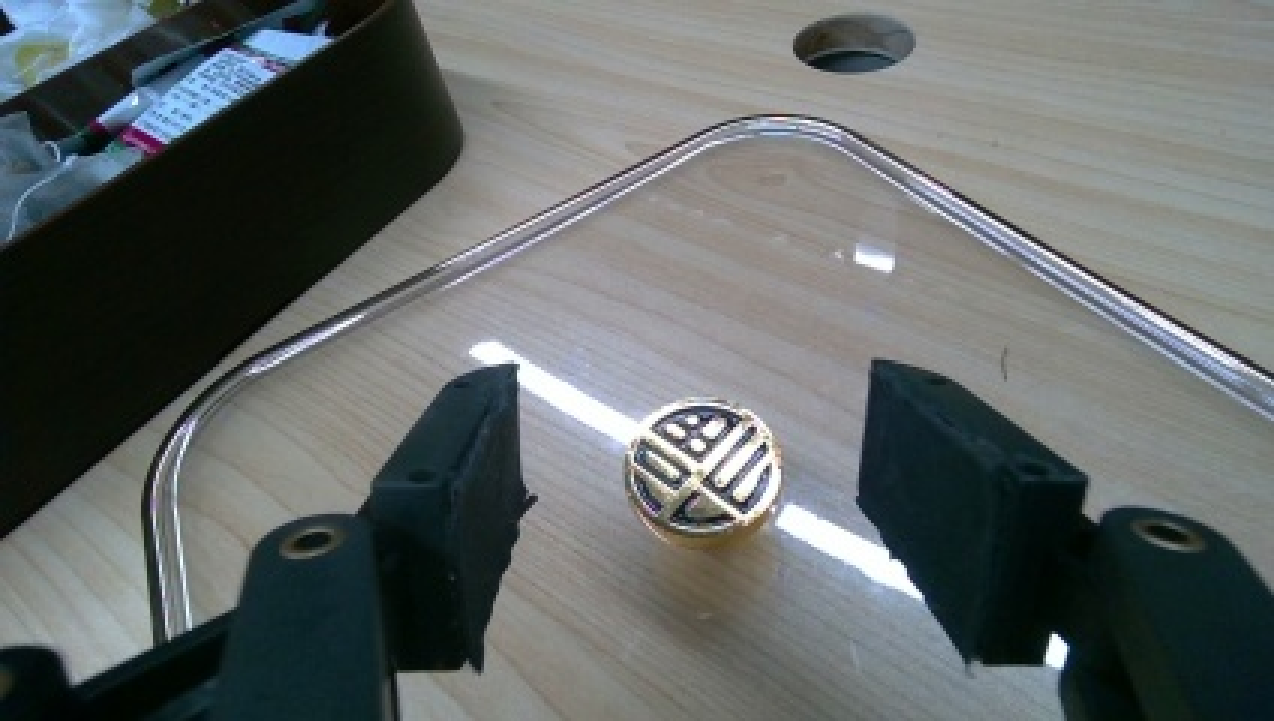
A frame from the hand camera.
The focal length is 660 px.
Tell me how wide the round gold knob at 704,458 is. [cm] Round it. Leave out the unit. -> 3
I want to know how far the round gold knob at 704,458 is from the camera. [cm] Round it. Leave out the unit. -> 14
